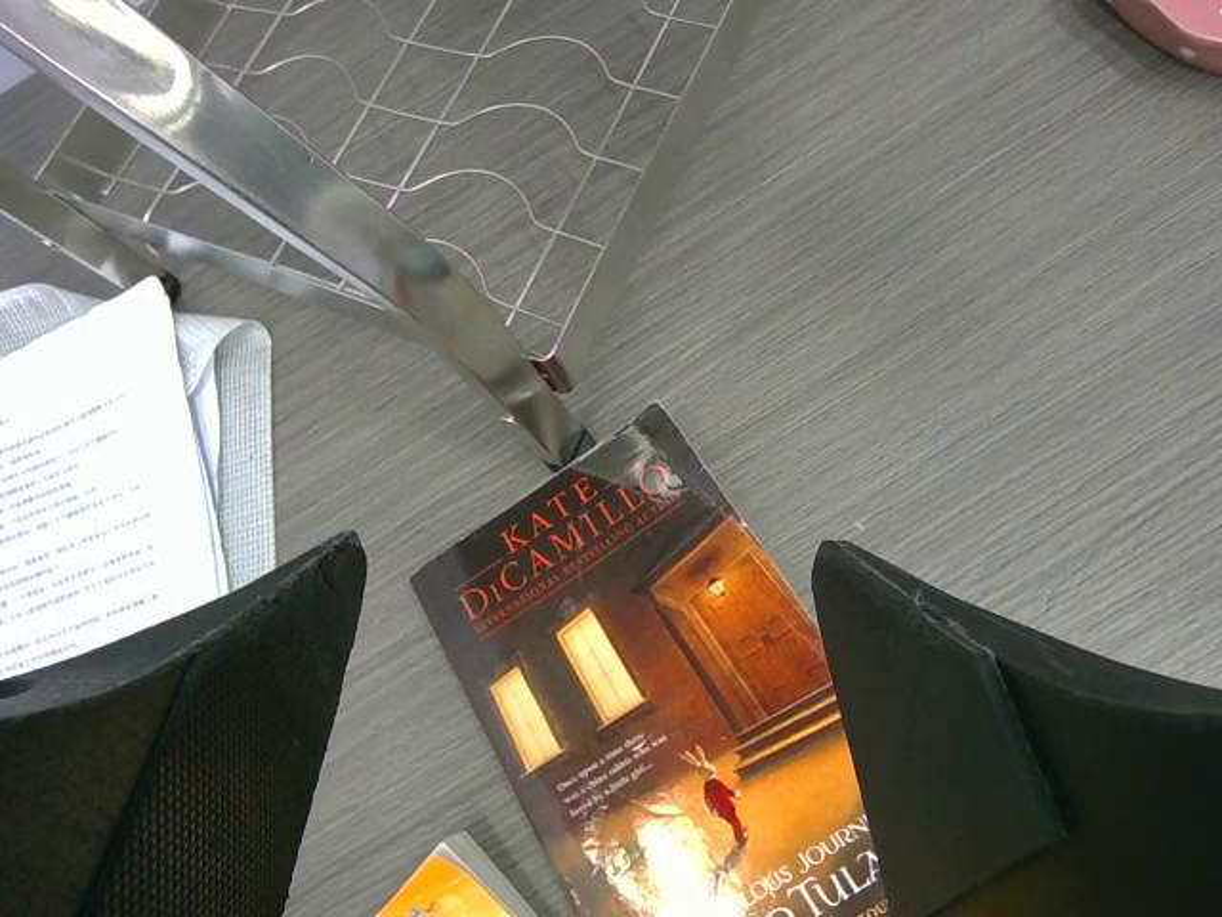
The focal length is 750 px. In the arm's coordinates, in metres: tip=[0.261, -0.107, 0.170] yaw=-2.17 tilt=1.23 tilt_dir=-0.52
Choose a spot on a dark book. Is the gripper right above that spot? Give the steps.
Dark book: at (634, 650)
Going straight down, the gripper lands at: (686, 635)
Offset right in the picture ≈ -0.020 m
Offset up in the picture ≈ -0.005 m
Picture right, in the arm's axes = (cos(yaw), sin(yaw)) = (cos(-2.17), sin(-2.17)) = (-0.564, -0.826)
Picture up, in the arm's axes = (-sin(yaw), cos(yaw)) = (0.826, -0.564)
Move = offset right * picture right + offset up * picture up = -0.020 * (-0.564, -0.826) + (-0.005) * (0.826, -0.564) = (0.007, 0.019) m
New position = tip + move = (0.261, -0.107) + (0.007, 0.019) = (0.268, -0.088) m
Length of the move = sqrt(0.007^2 + 0.019^2) = 0.02025 m
Lined up (within 0.02 m)? 0.02025 >= 0.02, so no
